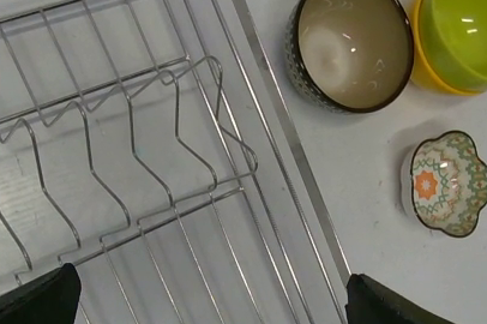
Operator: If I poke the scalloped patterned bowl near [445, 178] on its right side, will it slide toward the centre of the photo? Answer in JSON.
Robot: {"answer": "yes"}
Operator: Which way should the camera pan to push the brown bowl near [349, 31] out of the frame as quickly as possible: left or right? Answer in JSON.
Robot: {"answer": "left"}
